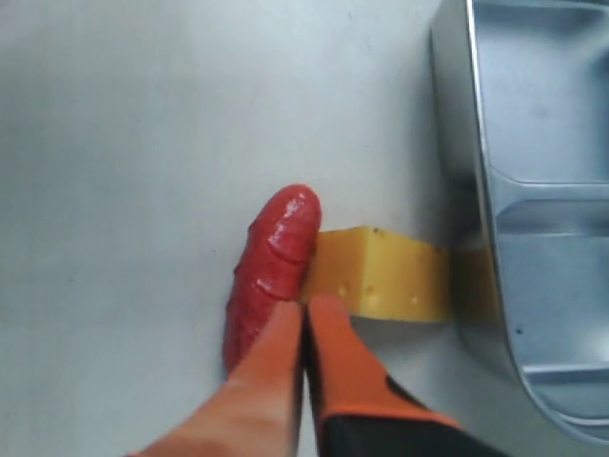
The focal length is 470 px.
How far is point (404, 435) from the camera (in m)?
0.063
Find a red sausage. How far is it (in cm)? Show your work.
Position in the image: (282, 235)
Opposite edges: (235, 268), (299, 289)
Size in the image = sqrt((299 - 235)^2 + (289 - 268)^2) = 67 px
Physical size: about 2.9 cm
Depth = focal length * physical size / size in the image = 470 * 2.9 / 67 = 20.3 cm
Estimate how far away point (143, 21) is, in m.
0.229
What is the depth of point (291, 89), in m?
0.232
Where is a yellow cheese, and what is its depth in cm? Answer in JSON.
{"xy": [387, 275], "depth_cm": 18.1}
